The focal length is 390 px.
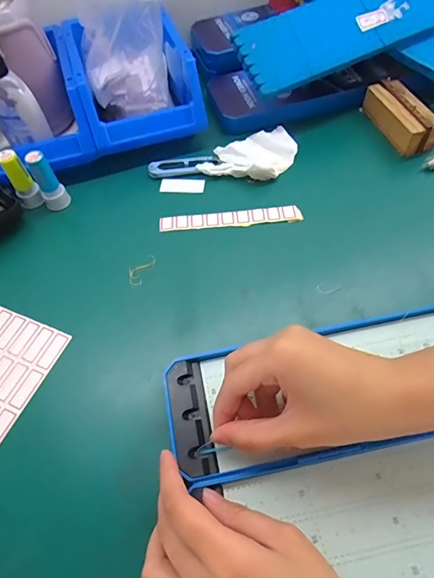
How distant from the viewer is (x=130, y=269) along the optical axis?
14.28 inches

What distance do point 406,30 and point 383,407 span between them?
42.3 centimetres

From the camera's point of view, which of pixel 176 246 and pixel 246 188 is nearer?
pixel 176 246

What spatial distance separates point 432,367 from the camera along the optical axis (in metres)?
0.23

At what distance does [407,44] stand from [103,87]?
333 mm

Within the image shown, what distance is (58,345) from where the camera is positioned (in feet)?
1.07

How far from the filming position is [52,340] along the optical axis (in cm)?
32.9

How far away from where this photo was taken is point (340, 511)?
24.8cm

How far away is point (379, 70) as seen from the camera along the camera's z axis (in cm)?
48.3

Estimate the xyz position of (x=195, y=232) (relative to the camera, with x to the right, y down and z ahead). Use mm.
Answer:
(-21, -55, 384)

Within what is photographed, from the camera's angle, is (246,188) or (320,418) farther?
(246,188)

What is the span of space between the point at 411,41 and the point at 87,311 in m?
0.44

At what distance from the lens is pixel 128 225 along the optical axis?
15.40 inches

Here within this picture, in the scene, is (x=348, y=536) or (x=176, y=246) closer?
(x=348, y=536)

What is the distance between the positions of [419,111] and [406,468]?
1.172 feet

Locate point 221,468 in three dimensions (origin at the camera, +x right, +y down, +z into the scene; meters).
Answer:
(0.003, 0.121, 0.266)

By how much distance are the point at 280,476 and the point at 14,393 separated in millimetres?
209

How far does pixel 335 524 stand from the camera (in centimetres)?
24.4

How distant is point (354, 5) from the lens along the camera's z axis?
1.393 ft

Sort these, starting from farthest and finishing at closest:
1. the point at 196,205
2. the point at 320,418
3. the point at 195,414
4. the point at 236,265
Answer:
the point at 196,205, the point at 236,265, the point at 195,414, the point at 320,418

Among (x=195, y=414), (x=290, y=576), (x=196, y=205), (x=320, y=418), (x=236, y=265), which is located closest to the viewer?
(x=290, y=576)

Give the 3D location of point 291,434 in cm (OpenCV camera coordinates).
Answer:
(4.5, 8.7, 23.7)

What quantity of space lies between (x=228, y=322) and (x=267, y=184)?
0.17 meters
